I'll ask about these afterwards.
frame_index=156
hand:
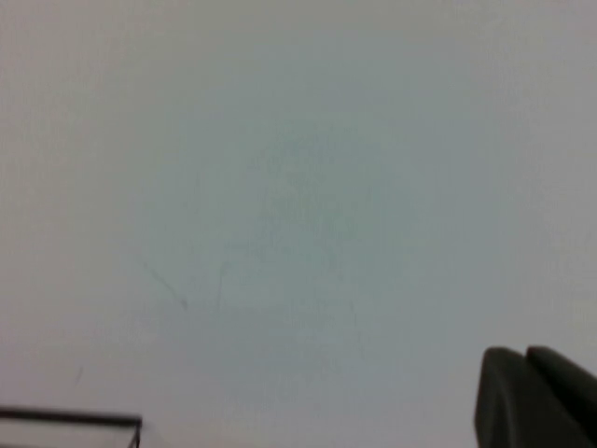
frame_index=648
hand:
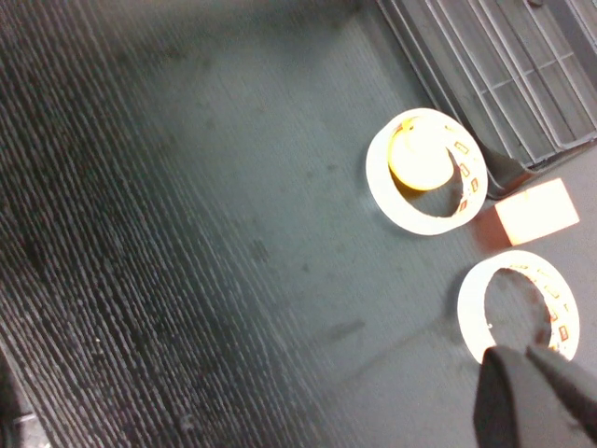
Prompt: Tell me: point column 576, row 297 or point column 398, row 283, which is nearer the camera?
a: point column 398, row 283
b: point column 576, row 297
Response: a

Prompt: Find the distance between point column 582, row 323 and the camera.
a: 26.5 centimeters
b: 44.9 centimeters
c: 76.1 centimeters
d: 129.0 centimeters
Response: b

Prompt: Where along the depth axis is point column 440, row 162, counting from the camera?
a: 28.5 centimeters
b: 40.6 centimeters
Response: b

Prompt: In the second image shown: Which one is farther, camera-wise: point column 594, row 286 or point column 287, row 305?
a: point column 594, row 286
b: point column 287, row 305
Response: a

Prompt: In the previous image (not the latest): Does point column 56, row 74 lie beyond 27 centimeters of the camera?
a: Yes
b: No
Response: a

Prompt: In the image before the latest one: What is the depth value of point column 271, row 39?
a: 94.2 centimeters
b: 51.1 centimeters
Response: b

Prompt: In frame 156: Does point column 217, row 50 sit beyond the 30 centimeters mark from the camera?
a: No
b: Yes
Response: b

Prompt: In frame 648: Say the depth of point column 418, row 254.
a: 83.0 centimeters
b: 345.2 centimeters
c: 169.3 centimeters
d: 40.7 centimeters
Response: d

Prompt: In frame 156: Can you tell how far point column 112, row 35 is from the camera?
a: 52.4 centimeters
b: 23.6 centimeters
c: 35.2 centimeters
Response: a

